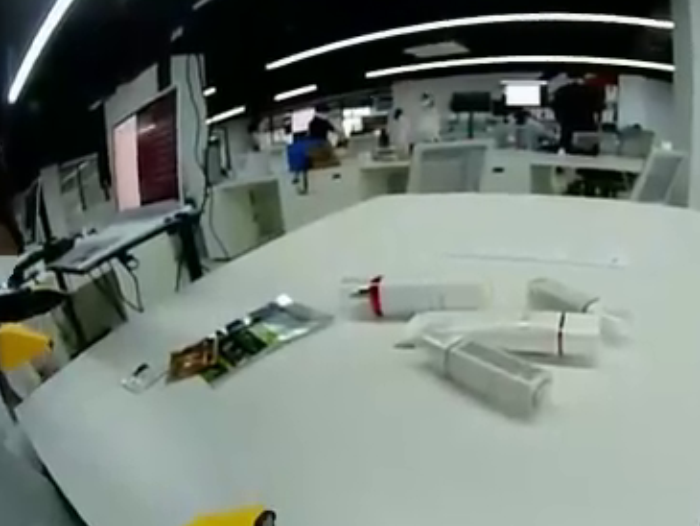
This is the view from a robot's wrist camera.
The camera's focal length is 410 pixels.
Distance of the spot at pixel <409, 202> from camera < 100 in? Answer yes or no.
Yes.

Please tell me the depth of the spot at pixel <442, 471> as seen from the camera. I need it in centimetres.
It's about 22.3 cm away.

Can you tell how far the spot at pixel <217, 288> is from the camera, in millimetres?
Estimated at 678 mm.

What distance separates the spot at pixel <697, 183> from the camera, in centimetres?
I'd estimate 198.1 cm.

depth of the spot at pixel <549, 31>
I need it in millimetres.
4509 mm.

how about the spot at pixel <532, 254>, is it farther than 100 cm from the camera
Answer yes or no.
No.

